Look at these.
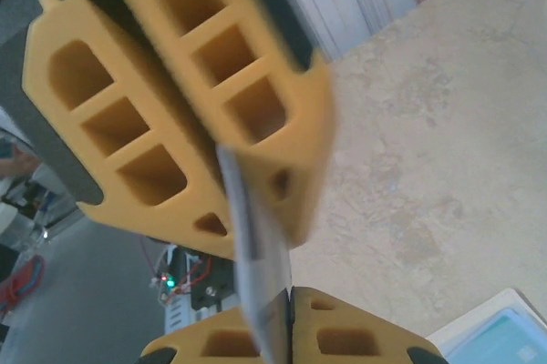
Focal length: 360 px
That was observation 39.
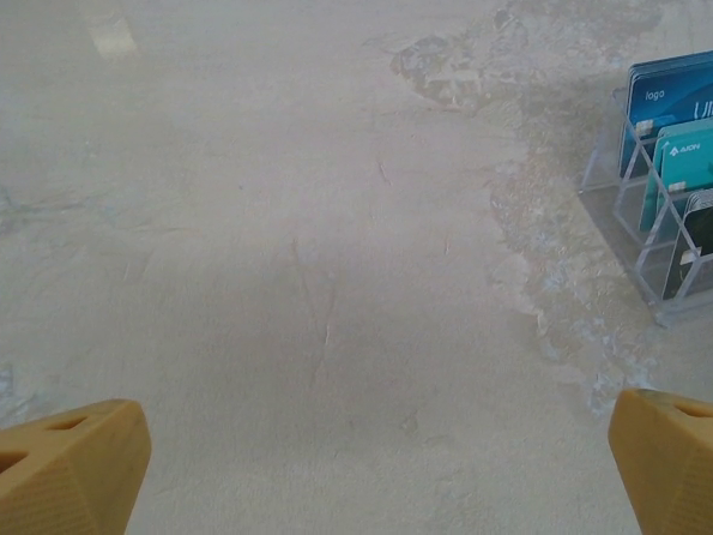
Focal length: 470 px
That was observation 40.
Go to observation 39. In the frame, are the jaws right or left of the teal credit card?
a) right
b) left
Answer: b) left
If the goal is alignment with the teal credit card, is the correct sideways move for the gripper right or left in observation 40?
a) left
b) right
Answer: b) right
